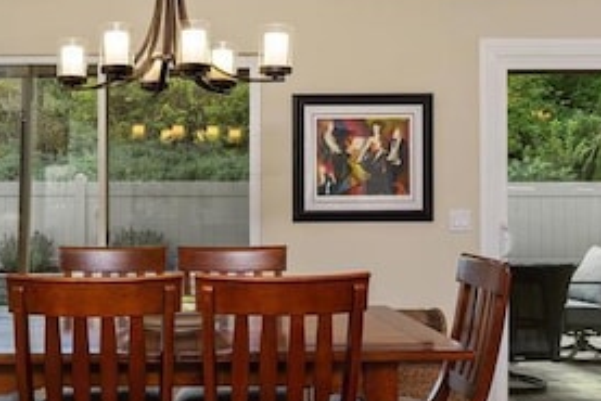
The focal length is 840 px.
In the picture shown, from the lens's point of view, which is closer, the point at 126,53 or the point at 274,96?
the point at 126,53

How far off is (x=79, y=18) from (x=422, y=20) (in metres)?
1.76

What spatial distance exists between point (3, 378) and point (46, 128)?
7.19 ft

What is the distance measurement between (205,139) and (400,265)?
3.93ft

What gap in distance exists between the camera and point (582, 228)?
4.69m

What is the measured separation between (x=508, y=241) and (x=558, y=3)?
125cm

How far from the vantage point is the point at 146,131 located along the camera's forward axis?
4371mm

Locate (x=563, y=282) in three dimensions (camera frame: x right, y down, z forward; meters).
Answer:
(1.34, 0.43, 4.68)

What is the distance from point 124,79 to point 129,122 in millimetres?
1800

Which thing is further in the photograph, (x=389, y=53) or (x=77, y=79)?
(x=389, y=53)

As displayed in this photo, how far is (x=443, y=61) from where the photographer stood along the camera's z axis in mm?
4493

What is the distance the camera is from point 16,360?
2.17 m

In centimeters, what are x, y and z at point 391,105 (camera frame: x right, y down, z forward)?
(45, -49, 442)

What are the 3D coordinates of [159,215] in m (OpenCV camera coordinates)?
(-0.75, 0.08, 4.39)

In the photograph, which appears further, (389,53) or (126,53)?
(389,53)

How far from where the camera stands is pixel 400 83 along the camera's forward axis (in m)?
4.45

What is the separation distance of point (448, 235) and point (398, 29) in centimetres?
109

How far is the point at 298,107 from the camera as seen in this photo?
436cm

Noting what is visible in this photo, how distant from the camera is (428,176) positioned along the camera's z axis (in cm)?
445

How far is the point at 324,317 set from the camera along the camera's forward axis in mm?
2253

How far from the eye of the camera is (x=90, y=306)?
6.95ft
